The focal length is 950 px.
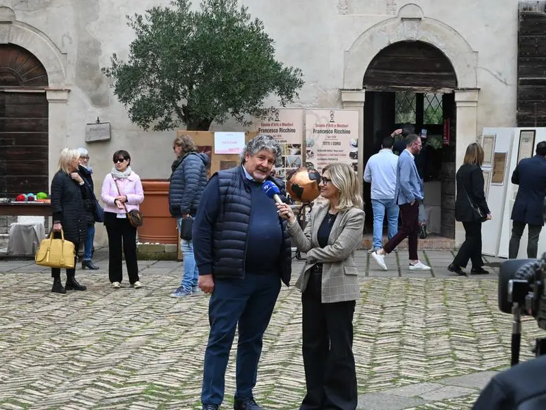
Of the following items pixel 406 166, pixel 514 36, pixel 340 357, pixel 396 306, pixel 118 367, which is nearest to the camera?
pixel 340 357

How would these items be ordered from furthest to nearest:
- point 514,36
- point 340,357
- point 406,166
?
1. point 514,36
2. point 406,166
3. point 340,357

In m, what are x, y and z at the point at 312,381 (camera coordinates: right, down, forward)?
(0.24, 1.09, 5.89)

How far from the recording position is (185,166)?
10762 millimetres

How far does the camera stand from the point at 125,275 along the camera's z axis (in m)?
12.7

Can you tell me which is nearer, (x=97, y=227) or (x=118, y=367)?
(x=118, y=367)

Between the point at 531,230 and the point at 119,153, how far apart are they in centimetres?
566

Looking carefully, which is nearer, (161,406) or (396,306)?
(161,406)

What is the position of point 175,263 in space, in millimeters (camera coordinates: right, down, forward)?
(-1434, 857, 13897)

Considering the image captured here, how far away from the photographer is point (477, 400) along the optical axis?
1700 millimetres

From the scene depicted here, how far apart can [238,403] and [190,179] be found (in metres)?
5.05

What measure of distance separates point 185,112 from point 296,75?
2.12 m

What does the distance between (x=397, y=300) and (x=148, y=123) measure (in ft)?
20.8

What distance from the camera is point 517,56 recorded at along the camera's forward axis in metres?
16.1

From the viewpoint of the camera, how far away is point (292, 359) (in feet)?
25.3

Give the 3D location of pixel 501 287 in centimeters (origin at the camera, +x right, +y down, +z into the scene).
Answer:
(61, 22, 256)

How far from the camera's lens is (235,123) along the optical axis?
1607cm

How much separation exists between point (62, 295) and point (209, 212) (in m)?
5.71

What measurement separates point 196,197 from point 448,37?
7187mm

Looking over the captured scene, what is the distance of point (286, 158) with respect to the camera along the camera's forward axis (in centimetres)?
1587

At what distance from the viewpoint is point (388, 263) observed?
1403 cm

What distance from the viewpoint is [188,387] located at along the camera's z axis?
6.79 m

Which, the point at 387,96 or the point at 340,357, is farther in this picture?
the point at 387,96
